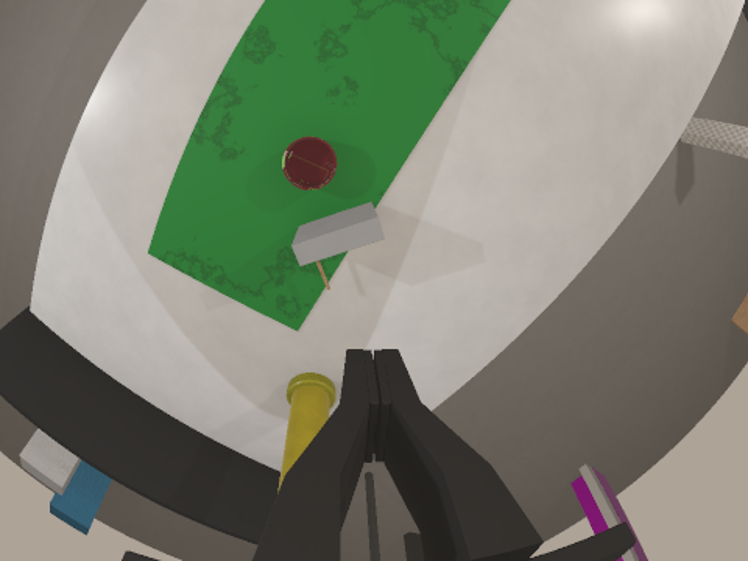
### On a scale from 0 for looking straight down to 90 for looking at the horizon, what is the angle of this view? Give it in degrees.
26

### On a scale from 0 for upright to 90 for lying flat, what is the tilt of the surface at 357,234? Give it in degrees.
89

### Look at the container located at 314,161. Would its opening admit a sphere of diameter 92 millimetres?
no

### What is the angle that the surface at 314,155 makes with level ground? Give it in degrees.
0

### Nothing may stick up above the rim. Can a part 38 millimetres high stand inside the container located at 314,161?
no

